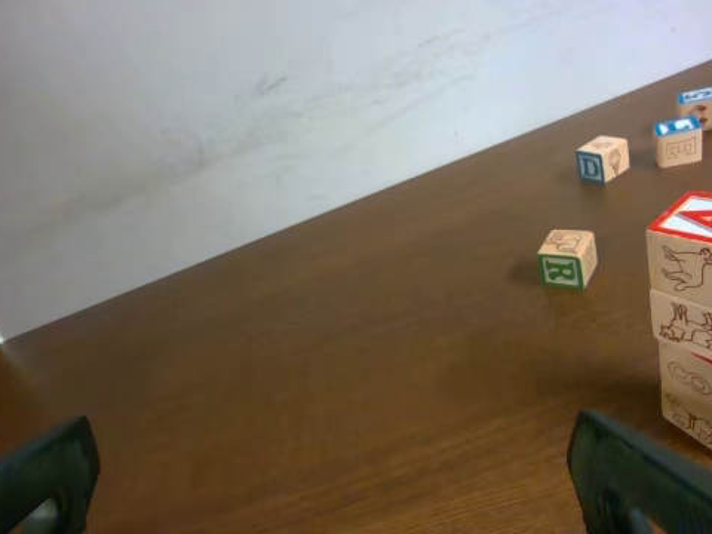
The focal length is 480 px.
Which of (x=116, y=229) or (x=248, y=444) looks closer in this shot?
(x=248, y=444)

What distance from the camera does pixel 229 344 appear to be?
0.451 m

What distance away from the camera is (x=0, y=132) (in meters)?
0.546

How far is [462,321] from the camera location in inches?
14.23

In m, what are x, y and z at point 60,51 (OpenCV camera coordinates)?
(-0.325, -0.237, 0.511)

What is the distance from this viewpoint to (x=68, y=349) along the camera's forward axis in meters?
0.576

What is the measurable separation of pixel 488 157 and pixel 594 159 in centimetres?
15.2

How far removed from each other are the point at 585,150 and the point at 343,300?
0.261m

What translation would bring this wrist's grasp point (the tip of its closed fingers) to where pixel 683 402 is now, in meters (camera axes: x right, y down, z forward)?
(0.159, 0.030, 0.136)

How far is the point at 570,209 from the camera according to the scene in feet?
1.413

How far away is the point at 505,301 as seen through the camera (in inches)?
14.24

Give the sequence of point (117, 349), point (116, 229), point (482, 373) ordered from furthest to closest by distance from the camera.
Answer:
point (116, 229) → point (117, 349) → point (482, 373)

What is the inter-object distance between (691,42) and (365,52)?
384mm

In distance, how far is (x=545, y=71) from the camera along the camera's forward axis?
575mm

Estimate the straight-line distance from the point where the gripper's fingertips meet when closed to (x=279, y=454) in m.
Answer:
0.245

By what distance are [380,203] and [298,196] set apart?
0.363 ft

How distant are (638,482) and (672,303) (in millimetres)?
152

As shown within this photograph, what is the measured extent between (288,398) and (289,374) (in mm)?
26

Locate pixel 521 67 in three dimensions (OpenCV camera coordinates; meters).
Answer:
(0.193, -0.234, 0.570)

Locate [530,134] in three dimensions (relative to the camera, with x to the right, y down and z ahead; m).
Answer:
(0.211, -0.162, 0.594)

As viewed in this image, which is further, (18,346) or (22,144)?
(18,346)

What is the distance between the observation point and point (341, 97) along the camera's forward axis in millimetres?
566

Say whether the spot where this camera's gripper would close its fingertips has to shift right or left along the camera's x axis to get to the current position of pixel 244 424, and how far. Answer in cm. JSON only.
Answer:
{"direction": "left", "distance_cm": 7.9}

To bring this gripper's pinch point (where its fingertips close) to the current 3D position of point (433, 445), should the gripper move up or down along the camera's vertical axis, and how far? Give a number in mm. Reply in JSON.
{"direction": "down", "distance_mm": 70}

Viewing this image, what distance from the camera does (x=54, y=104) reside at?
53.6cm

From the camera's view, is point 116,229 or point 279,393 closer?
point 279,393

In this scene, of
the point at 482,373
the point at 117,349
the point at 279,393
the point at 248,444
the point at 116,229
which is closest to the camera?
the point at 482,373
